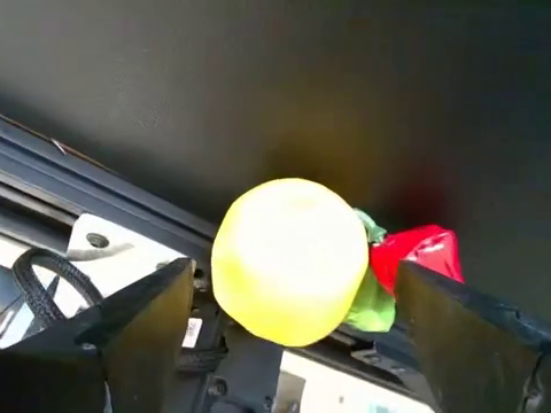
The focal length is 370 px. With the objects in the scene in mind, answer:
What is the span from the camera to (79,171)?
14.1 centimetres

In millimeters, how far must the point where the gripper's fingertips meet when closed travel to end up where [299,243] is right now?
9

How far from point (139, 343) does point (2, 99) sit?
0.10 metres

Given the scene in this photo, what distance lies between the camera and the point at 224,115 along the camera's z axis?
4.43 inches

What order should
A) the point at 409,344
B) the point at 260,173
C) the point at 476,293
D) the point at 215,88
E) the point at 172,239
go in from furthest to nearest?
the point at 409,344
the point at 172,239
the point at 260,173
the point at 215,88
the point at 476,293

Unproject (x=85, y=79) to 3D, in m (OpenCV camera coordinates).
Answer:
(-0.058, -0.038, 0.110)

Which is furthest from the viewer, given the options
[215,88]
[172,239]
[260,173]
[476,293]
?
[172,239]

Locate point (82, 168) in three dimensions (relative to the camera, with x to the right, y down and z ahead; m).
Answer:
(-0.075, -0.015, 0.141)

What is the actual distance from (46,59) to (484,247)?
16.2cm

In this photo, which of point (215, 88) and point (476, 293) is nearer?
point (476, 293)

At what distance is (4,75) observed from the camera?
0.11 meters

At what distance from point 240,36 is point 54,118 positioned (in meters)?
0.08

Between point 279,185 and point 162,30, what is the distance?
0.05 metres

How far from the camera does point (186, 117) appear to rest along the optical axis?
116 mm

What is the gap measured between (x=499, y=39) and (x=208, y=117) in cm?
7.7

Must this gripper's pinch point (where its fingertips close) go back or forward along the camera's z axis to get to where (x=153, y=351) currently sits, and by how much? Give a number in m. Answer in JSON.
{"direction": "back", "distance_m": 0.032}

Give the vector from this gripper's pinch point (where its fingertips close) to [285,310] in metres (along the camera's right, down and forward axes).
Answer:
(-0.004, 0.011, 0.001)

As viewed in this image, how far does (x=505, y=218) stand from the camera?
12.8cm

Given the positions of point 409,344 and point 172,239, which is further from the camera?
point 409,344

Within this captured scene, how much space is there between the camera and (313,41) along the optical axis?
0.09m

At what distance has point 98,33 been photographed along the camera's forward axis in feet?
0.32

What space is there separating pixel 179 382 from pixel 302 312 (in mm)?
72

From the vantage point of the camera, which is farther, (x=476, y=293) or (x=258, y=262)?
(x=258, y=262)

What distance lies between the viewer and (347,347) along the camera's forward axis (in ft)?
0.70

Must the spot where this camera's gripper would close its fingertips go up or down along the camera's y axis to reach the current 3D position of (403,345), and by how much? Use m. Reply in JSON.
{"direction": "down", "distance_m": 0.055}

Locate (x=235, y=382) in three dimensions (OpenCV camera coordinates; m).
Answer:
(-0.015, 0.067, 0.139)

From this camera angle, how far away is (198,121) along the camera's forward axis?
0.382 feet
